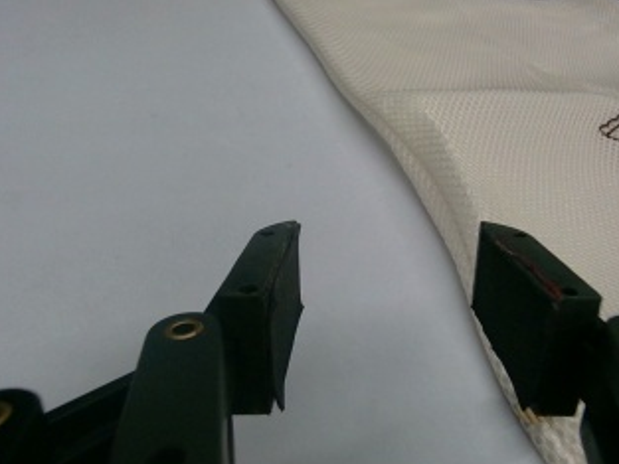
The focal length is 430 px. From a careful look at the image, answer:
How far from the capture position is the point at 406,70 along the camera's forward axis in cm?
31.5

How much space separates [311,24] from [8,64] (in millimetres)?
202

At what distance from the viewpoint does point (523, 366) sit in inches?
3.07

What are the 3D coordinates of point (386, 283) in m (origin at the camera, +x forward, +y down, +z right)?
(0.184, 0.022, 0.034)

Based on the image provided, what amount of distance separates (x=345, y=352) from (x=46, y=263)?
0.392 feet

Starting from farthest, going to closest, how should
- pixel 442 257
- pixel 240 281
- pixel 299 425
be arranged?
pixel 442 257 → pixel 299 425 → pixel 240 281

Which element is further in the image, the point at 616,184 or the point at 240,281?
the point at 616,184

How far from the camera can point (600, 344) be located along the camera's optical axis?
0.214 ft

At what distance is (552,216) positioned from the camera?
0.731 feet

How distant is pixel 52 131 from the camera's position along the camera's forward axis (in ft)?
0.735

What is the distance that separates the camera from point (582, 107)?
277 mm

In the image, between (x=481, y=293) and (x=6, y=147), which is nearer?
(x=481, y=293)

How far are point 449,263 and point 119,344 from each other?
0.140 metres

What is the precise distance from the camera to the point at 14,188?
197mm

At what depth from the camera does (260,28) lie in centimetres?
33.2

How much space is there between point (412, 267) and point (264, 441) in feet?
0.314

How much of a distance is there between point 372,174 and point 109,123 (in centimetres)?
14.0

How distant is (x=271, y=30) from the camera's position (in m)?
0.332

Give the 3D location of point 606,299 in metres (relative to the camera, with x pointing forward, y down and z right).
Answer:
(0.189, 0.032, 0.140)

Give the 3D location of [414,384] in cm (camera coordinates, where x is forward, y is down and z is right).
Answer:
(15.5, 5.6, 3.9)

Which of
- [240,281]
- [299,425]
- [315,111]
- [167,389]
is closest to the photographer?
[167,389]

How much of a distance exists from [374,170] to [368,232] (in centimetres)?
4.6
